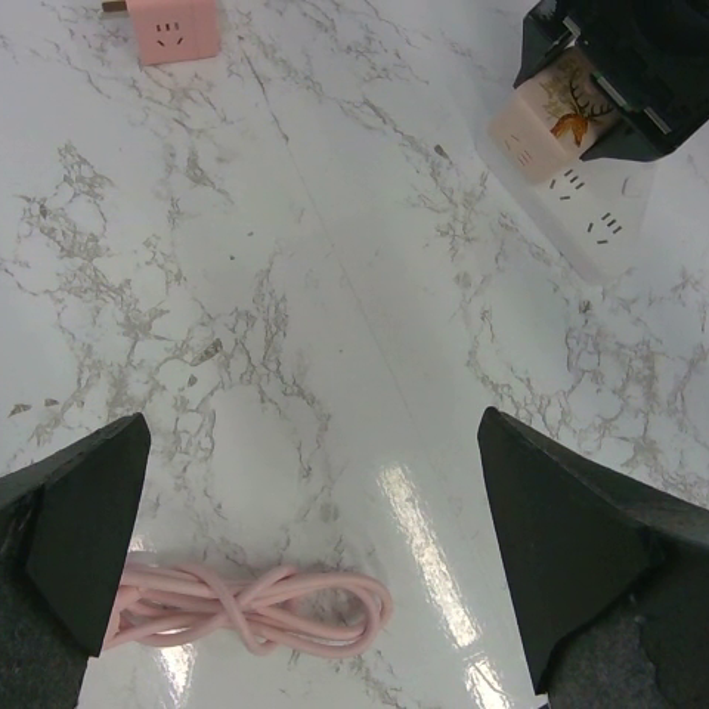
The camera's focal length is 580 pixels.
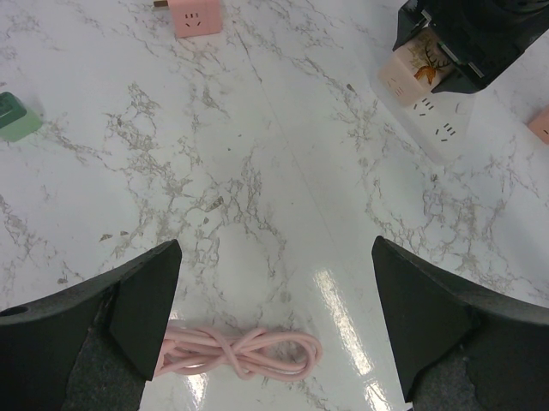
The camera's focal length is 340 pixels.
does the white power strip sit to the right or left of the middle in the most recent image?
Right
